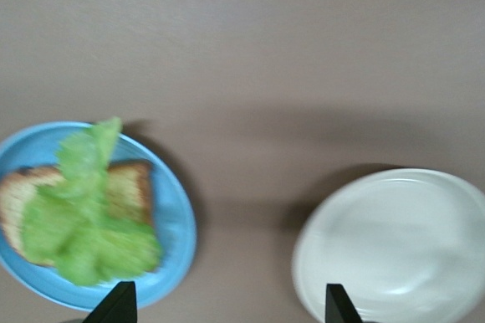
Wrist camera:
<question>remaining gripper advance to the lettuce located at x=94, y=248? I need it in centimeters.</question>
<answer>Close to 13.1 cm.</answer>
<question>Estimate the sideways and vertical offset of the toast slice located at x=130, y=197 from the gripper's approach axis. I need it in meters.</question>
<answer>The gripper should go 0.100 m to the left and 0.024 m up.</answer>
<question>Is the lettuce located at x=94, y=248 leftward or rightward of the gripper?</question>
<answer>Should be left.</answer>
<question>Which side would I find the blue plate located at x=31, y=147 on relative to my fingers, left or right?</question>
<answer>Left, judging by the image.</answer>
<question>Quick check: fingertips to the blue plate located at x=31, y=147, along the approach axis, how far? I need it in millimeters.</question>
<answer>130 mm ahead.</answer>
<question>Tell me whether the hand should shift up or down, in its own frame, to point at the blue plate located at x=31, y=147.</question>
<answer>For pointing at the blue plate located at x=31, y=147, the required vertical shift in the gripper's own frame is up.</answer>
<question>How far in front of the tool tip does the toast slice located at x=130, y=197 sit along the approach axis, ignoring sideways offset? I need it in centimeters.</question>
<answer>About 12.8 cm, forward only.</answer>
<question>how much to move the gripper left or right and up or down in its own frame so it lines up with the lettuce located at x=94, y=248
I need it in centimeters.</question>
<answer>To center the lettuce located at x=94, y=248 on the tool axis, the gripper moves 13.5 cm to the left and 2.4 cm down.</answer>
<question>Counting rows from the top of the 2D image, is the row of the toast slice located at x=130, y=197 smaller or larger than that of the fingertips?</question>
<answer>The row number is smaller for the toast slice located at x=130, y=197.</answer>
